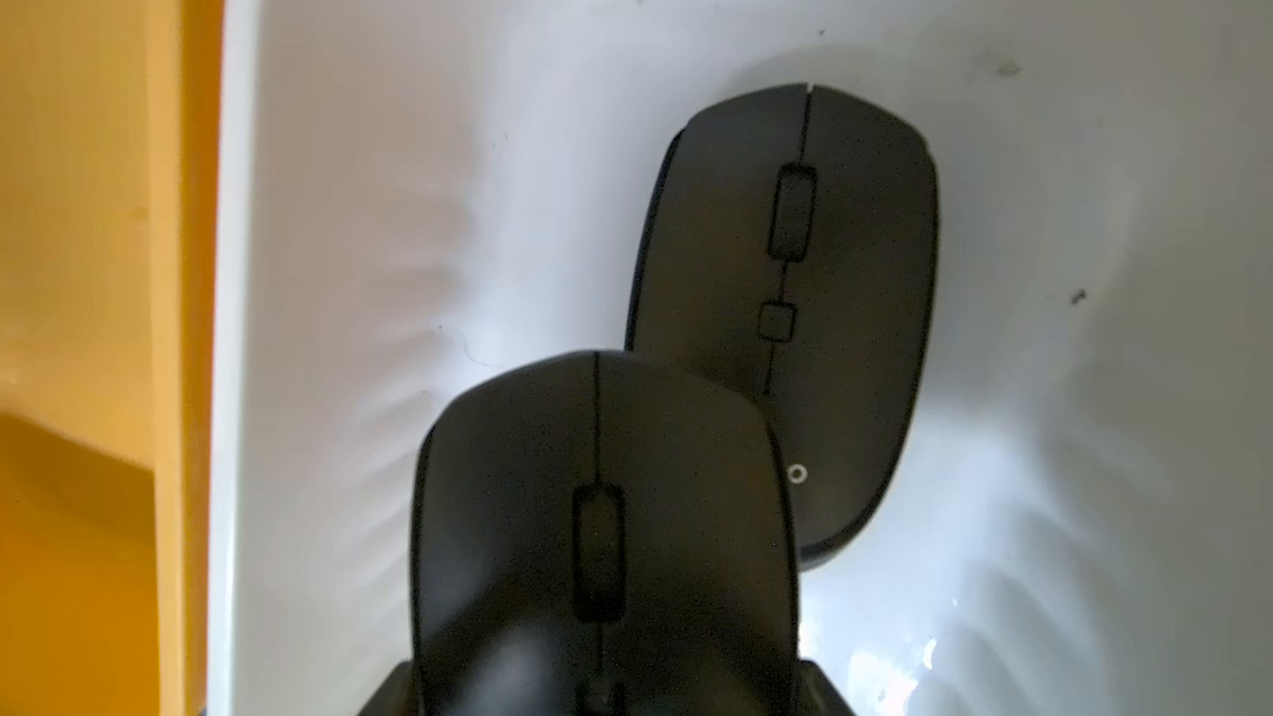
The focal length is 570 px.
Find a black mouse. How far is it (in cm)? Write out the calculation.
Location: (604, 572)
Opposite edges: (412, 614), (796, 609)
Size in pixels = √((796 - 412)² + (614 - 609)²) = 384 px
True size ≈ 4.9 cm
Distance from the camera = focal length · true size / size in pixels = 570 · 4.9 / 384 = 7.3 cm
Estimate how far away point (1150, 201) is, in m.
0.113
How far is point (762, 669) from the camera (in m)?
0.071
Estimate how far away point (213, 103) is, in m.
0.092
